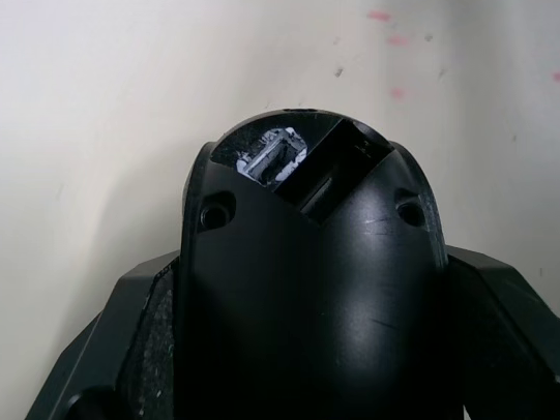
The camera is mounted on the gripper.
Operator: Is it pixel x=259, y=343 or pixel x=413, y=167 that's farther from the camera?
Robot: That would be pixel x=413, y=167.
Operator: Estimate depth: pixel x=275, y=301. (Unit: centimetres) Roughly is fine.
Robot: Pixel x=275, y=301 sits about 8 cm away.
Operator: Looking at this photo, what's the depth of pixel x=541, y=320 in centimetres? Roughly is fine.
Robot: Looks like 6 cm.
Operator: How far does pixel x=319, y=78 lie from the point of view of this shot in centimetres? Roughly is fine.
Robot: Roughly 15 cm.
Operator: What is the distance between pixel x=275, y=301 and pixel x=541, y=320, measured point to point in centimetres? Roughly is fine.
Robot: Best guess: 4 cm.
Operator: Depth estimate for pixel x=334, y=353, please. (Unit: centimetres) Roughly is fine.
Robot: Somewhere near 8 cm.
